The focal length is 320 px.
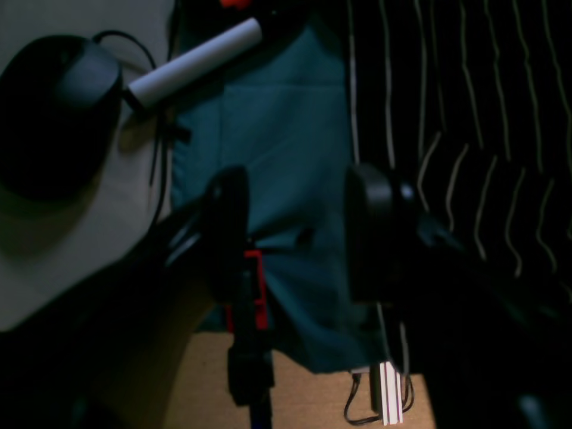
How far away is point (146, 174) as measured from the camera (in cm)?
23.4

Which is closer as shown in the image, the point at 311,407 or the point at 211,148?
the point at 211,148

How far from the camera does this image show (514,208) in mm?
243

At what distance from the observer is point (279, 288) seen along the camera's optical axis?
232 mm

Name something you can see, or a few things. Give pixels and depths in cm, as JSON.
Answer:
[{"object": "white tube", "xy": [196, 59], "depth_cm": 22.3}, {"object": "black computer mouse", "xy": [53, 113], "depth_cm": 21.0}, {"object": "red clamp", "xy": [254, 288], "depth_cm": 22.2}]

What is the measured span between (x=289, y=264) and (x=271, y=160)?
0.077 metres

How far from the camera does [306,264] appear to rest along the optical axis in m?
0.237

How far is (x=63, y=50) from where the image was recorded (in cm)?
21.5

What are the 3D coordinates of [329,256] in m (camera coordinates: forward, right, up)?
(0.238, 0.033, -0.031)

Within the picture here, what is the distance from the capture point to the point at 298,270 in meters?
0.236

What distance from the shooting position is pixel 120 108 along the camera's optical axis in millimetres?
233

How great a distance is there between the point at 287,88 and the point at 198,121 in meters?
0.070

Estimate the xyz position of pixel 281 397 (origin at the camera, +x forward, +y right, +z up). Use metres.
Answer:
(0.960, -0.012, -0.546)

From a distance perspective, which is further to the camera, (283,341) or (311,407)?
(311,407)

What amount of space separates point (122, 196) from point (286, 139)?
0.401ft

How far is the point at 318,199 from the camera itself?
23.9 cm

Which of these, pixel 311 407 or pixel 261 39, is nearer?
pixel 261 39

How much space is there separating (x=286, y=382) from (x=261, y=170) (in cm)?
90.4
